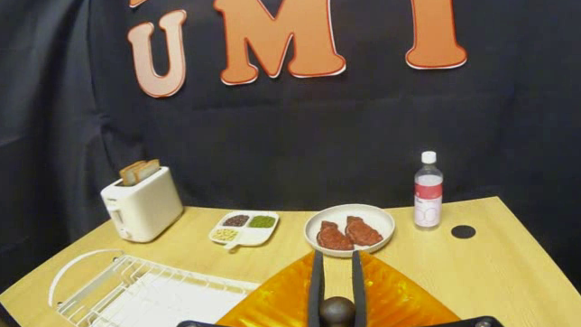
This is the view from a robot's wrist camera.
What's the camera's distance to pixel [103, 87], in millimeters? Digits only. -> 1020
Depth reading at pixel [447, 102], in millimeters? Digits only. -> 646
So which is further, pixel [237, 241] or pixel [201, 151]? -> pixel [201, 151]
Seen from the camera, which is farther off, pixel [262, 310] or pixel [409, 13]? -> pixel [409, 13]
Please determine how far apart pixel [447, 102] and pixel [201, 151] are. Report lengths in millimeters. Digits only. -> 756
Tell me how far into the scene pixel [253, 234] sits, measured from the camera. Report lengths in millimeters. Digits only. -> 681
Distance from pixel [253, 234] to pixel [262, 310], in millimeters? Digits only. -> 603
